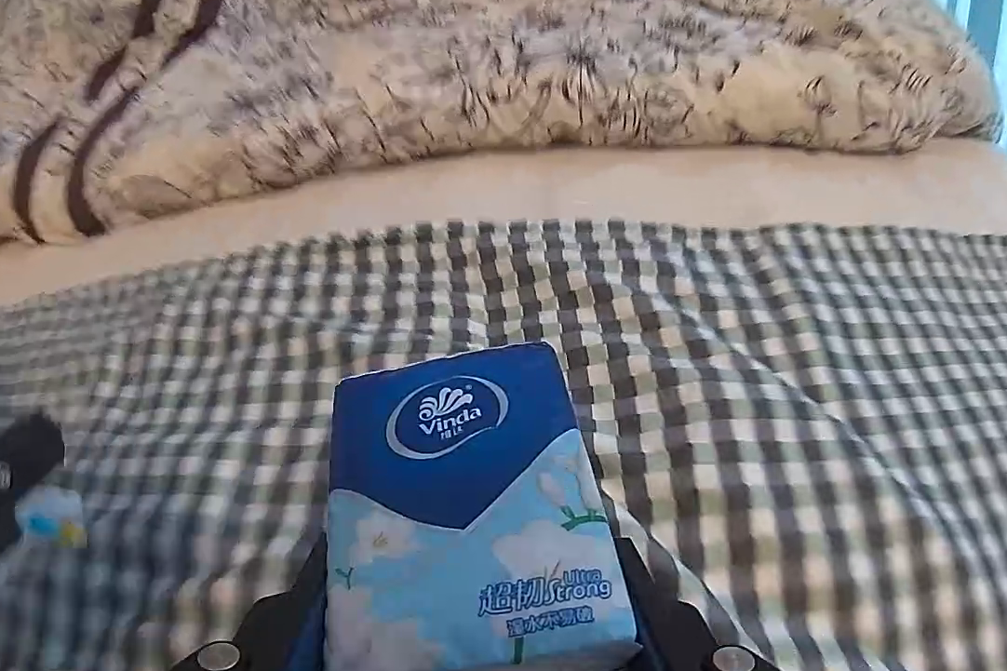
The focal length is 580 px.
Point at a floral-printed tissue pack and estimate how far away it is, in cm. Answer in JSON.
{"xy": [474, 573], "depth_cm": 9.0}
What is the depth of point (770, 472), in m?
0.189
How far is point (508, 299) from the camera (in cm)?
27.3
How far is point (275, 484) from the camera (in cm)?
21.8
